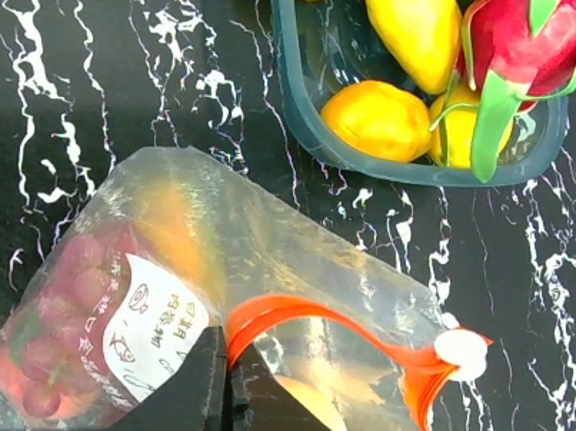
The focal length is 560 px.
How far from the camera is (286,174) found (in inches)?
17.51

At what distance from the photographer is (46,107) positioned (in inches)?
14.73

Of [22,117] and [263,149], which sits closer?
[22,117]

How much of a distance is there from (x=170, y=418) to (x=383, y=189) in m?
0.415

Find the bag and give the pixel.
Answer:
[206, 223]

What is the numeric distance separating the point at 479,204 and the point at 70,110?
0.359 metres

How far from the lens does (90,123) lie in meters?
0.385

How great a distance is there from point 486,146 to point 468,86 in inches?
2.61

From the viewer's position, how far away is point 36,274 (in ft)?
1.131

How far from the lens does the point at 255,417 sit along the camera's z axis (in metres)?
0.086

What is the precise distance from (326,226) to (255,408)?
366 millimetres

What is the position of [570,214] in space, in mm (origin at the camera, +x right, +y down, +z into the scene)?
(277, 1, 574)

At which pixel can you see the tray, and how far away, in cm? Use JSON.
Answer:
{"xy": [300, 97], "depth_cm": 37.3}

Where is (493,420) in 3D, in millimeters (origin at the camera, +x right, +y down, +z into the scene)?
(180, 180, 487)

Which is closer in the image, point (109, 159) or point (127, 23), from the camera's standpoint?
point (109, 159)

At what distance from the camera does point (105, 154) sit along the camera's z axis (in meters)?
0.385

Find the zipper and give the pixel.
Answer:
[279, 310]

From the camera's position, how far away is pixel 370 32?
19.93 inches

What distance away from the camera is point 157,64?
1.364 feet

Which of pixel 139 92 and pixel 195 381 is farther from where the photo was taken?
pixel 139 92
